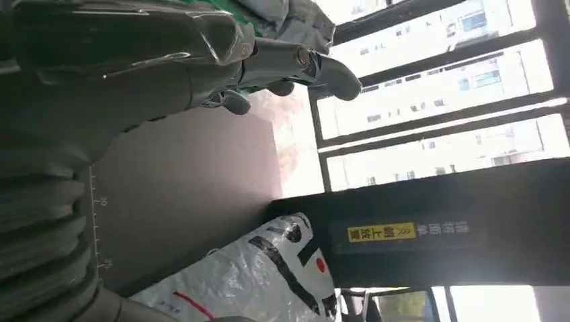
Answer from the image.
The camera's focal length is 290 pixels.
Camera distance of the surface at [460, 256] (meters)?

0.360 m

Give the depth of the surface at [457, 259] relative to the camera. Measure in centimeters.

36.2 cm

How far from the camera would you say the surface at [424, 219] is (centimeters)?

38.1 cm

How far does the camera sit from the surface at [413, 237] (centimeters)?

38.7 cm

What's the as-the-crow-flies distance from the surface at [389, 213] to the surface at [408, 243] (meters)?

0.046 m

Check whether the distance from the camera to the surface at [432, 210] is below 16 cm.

no

